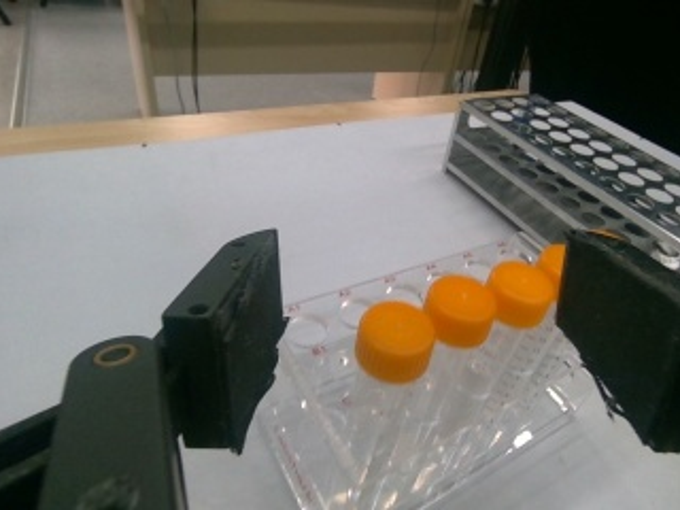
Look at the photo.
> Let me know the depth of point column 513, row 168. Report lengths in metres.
0.373 metres
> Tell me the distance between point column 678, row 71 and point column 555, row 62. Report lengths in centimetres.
42.4 centimetres
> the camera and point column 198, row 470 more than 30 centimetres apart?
no
